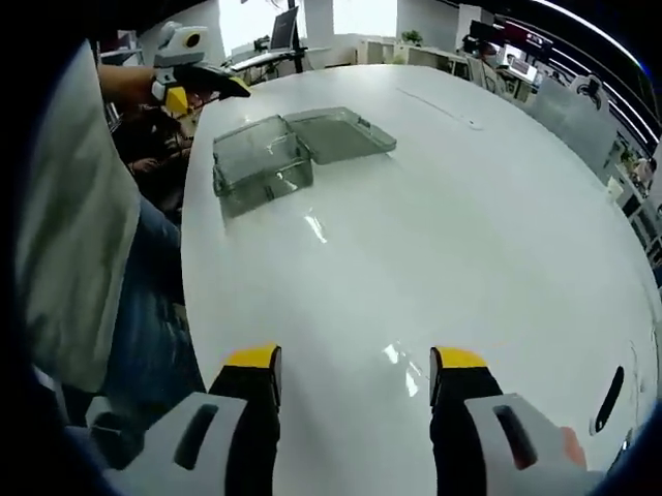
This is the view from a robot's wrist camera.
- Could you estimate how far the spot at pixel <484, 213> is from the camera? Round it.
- roughly 0.23 m
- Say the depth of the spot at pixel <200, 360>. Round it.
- roughly 0.15 m
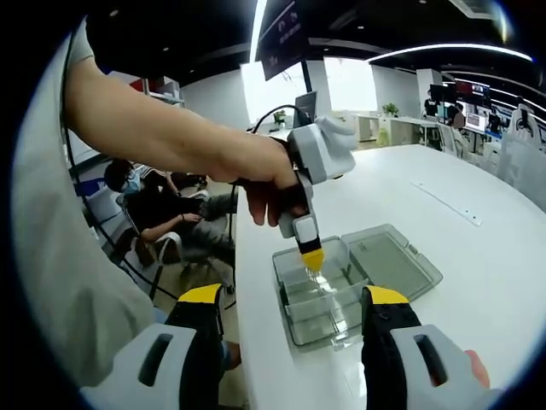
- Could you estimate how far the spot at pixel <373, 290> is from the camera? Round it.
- roughly 0.09 m
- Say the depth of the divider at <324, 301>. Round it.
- roughly 0.21 m
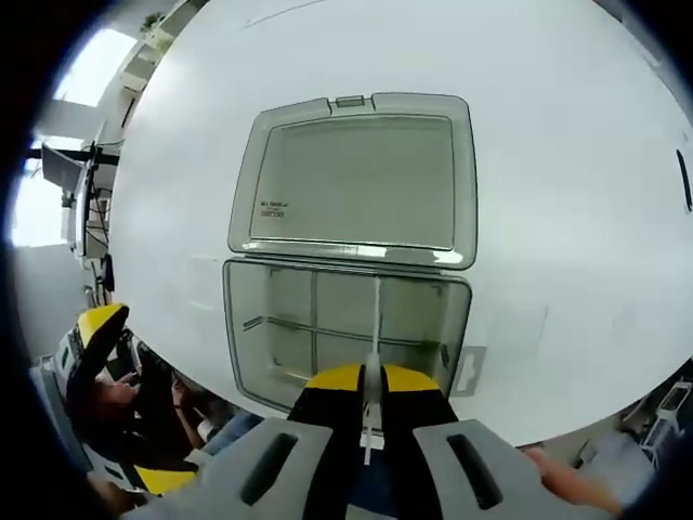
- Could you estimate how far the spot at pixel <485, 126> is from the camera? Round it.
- roughly 0.14 m
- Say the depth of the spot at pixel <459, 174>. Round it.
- roughly 0.13 m
